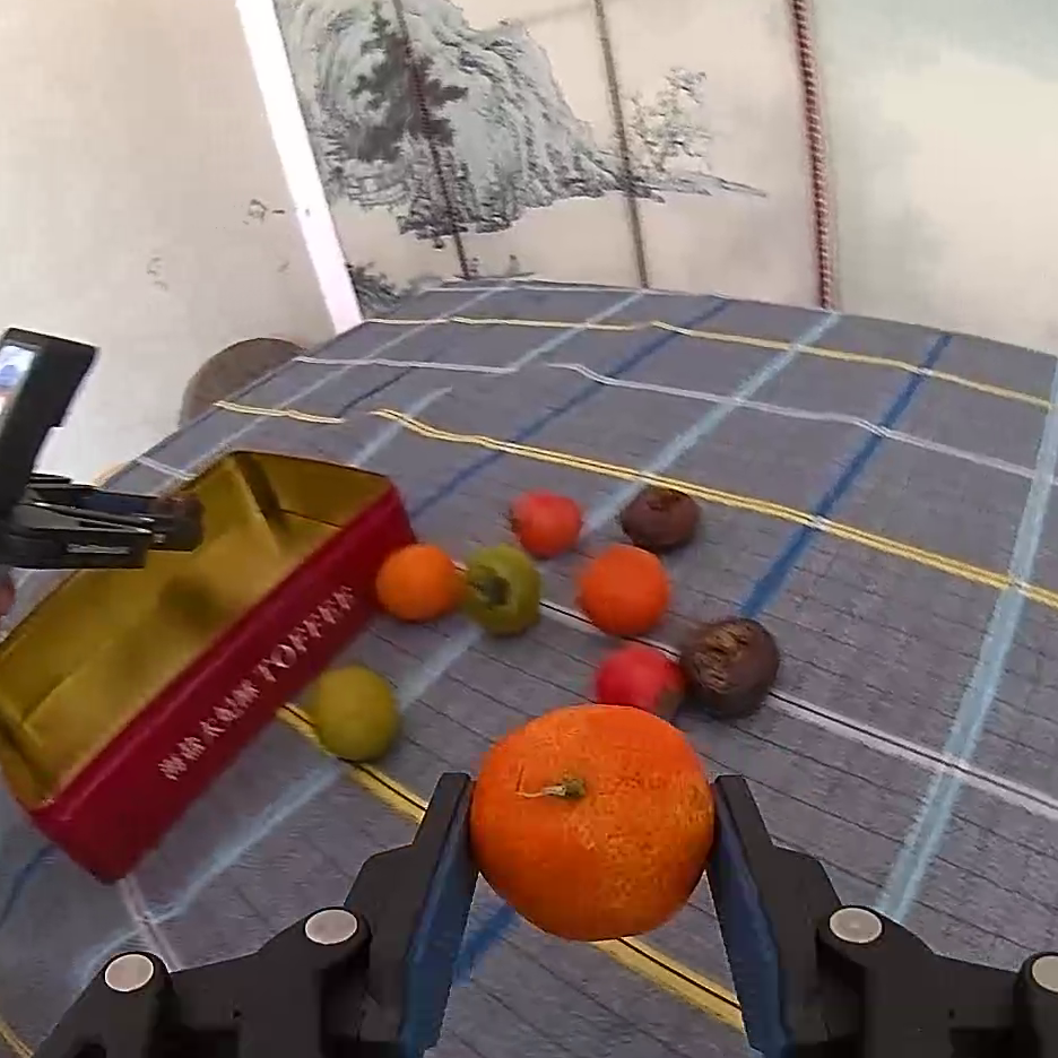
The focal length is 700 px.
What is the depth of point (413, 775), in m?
0.257
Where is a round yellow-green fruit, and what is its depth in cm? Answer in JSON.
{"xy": [355, 712], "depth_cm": 24.9}
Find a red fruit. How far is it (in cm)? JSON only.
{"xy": [638, 676], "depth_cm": 24.3}
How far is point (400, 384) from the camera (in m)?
0.572
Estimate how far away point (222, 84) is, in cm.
126.1
